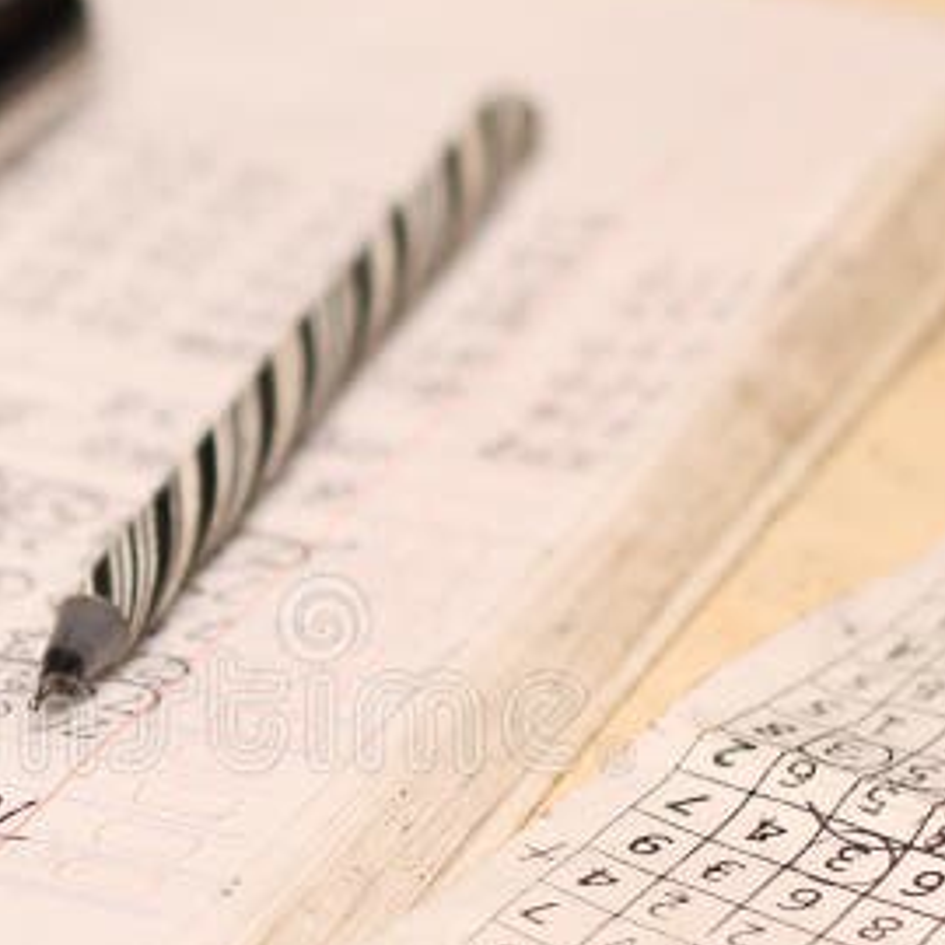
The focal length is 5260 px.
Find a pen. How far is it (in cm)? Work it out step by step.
Pixel: (285, 404)
Endpoints: (40, 698), (530, 103)
Apparent size = √((530 − 40)² + (698 − 103)²) = 771 px
Real size ≈ 7.7 cm
Depth = focal length × real size ÷ apparent size = 5260 × 7.7 ÷ 771 = 52.5 cm
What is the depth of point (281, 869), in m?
0.468
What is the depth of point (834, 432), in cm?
54.2
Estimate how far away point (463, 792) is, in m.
0.485
